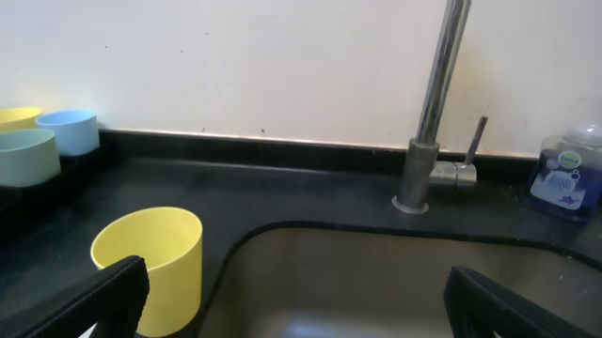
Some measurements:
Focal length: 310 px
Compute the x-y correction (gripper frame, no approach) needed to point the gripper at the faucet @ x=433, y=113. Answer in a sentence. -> Shift 153 mm to the right and 37 mm down.
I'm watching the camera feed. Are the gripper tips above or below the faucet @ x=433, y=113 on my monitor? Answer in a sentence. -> The gripper tips appear below the faucet @ x=433, y=113 in the photo.
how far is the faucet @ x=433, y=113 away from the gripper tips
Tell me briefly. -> Close to 324 mm.
